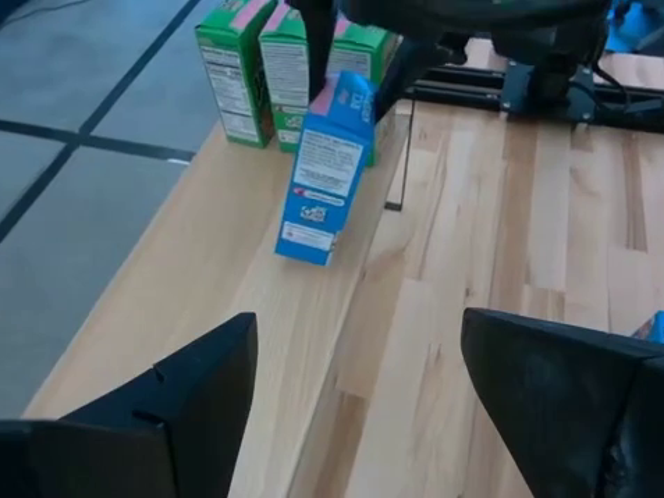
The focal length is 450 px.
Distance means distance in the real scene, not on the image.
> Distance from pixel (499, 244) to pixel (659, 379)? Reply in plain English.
I get 20.4 inches.
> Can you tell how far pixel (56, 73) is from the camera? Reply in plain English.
Approximately 90.9 inches.
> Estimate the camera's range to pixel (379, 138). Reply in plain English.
It's 16.2 inches away.
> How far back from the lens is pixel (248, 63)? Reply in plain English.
Somewhere near 14.9 inches.
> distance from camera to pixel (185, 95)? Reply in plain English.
Its depth is about 84.2 inches.
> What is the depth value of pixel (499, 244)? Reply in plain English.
That's 21.6 inches.
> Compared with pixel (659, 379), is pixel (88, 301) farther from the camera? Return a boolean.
True
